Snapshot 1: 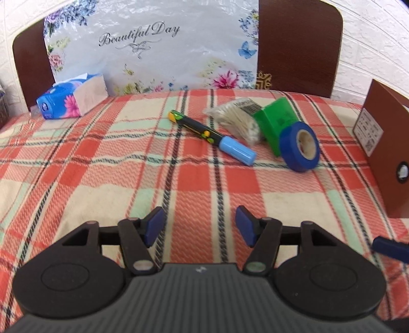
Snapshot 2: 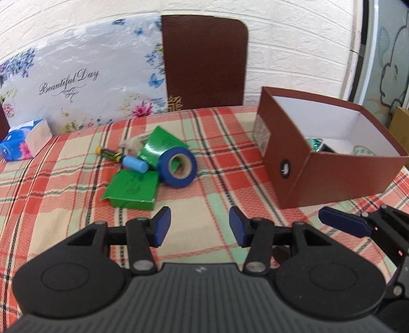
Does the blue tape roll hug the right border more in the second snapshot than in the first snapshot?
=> no
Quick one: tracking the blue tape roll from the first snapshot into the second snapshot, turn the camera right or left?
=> left
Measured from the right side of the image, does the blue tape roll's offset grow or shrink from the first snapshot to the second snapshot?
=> grow
